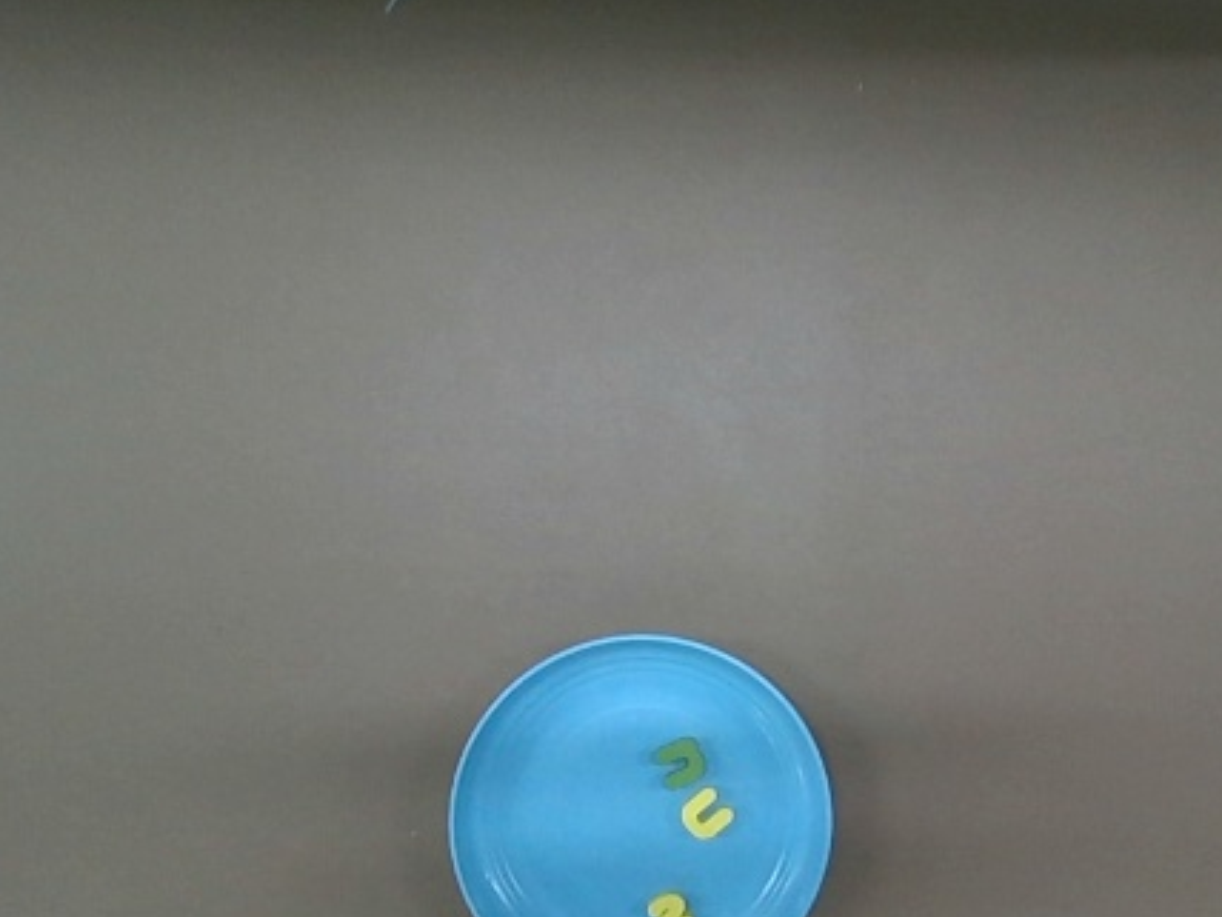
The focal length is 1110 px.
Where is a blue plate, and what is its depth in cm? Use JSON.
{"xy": [609, 744], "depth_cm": 58.9}
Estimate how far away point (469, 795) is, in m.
0.577
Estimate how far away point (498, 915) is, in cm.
58.1
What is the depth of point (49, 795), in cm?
57.9
